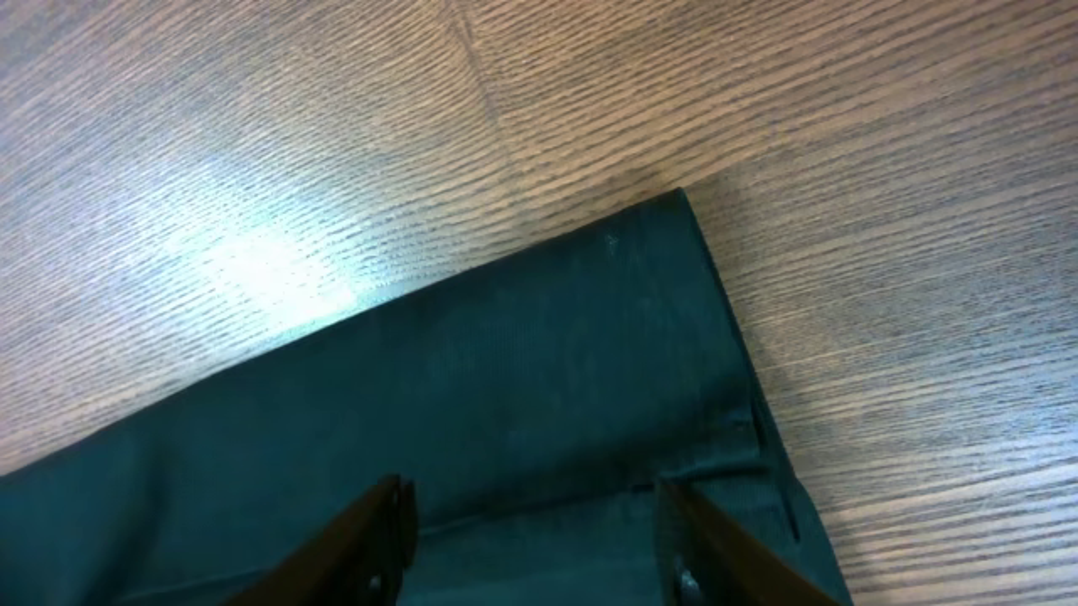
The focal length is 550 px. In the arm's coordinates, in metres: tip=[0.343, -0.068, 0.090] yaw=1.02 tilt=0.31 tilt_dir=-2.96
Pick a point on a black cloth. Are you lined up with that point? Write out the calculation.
Black cloth: at (544, 384)
Going straight down, the gripper lands at: (593, 353)
Error right in the image ≈ -0.017 m
Error up in the image ≈ -0.013 m
Image right, in the arm's axes = (cos(yaw), sin(yaw)) = (cos(1.02), sin(1.02)) = (0.523, 0.852)
Image up, in the arm's axes = (-sin(yaw), cos(yaw)) = (-0.852, 0.523)
Move = error right · image right + error up · image up = -0.017 · (0.523, 0.852) + (-0.013) · (-0.852, 0.523) = (0.002, -0.021) m
New position = tip + move = (0.343, -0.068) + (0.002, -0.021) = (0.345, -0.089) m
Distance to move = √(0.002² + (-0.021)²) = 0.021 m
Lined up (within 0.02 m)? 0.021 ≥ 0.02, so no
